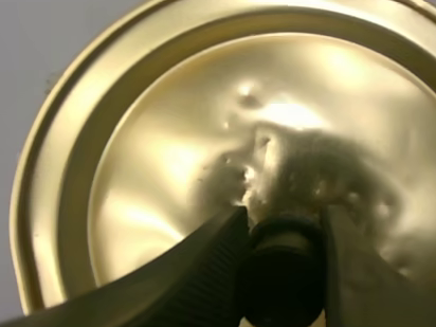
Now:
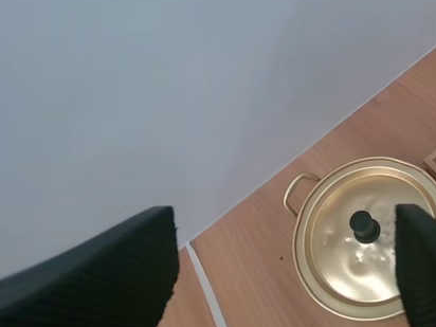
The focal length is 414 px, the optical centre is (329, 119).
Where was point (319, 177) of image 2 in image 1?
hidden
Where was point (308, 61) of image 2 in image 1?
hidden
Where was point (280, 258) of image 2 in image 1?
hidden
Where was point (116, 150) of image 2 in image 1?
hidden
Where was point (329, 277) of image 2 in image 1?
out of view
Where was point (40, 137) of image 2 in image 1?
hidden
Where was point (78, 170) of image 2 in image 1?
hidden
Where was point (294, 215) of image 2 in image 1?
hidden
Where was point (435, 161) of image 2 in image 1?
out of view
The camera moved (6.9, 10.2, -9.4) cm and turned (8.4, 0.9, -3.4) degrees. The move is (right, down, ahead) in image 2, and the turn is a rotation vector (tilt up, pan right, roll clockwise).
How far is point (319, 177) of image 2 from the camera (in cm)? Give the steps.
Match in image 1: hidden, so can't triangulate
Depth ≈ 56.9 cm
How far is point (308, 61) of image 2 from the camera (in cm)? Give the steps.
Match in image 1: hidden, so can't triangulate
Depth ≈ 51.3 cm
